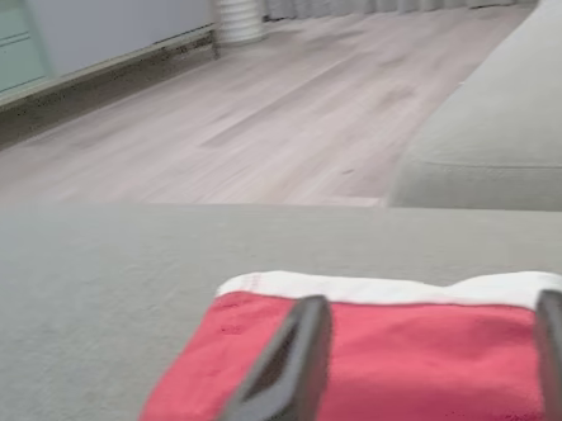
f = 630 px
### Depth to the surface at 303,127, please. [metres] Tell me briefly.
Around 2.03 m.

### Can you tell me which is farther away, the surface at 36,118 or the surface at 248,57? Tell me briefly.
The surface at 248,57, I'd say.

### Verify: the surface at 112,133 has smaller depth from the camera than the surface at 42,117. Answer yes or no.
Yes

